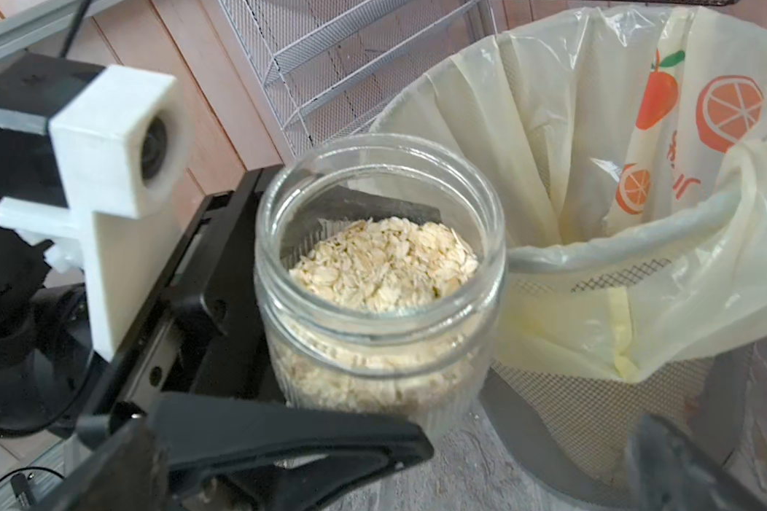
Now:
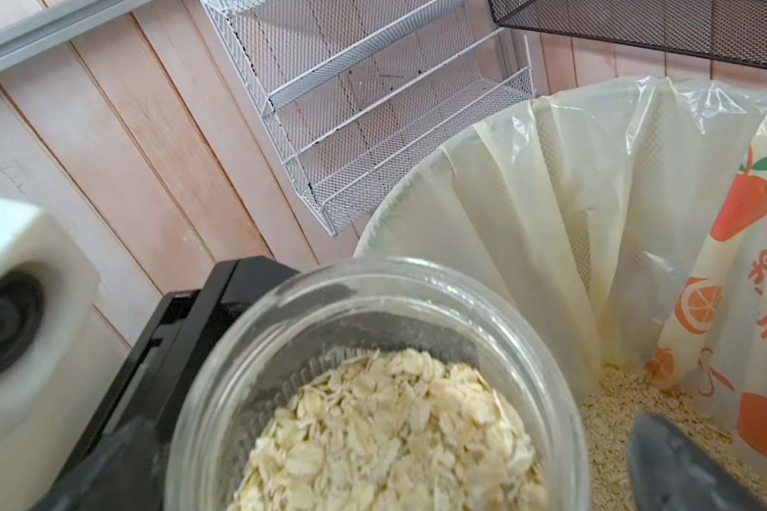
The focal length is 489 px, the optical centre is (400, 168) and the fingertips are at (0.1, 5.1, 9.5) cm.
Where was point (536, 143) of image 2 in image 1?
[501, 69]
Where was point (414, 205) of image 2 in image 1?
[405, 118]
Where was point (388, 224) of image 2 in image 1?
[385, 130]
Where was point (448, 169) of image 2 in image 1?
[431, 91]
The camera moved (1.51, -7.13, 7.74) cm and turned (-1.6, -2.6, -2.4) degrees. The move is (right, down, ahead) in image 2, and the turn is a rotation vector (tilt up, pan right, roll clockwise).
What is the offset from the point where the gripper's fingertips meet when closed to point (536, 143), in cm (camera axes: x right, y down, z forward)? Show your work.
In image 1: (501, 69)
Lens distortion: small, but non-square pixels can throw off triangulation
Depth: about 33.4 cm
Right of the camera: about 9.3 cm
Down from the camera: about -1.5 cm
Offset = (right, down, depth) - fingertips = (9.3, -1.5, 33.4) - (0.1, 5.1, 9.5) = (9.2, -6.6, 23.9) cm
Would closing now pinch that exact spot? no
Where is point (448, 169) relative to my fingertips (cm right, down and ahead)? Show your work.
In image 1: (431, 91)
Lens distortion: small, but non-square pixels can throw off triangulation
Depth: about 33.0 cm
Right of the camera = (x - centre x) * depth / focal length = (448 - 400) * 33.0 / 489 = 3.2 cm
Down from the camera = (y - centre y) * depth / focal length = (169 - 168) * 33.0 / 489 = 0.1 cm
Offset = (right, down, depth) - fingertips = (3.2, 0.1, 33.0) - (0.1, 5.1, 9.5) = (3.1, -5.0, 23.5) cm
Would closing now pinch that exact spot? no
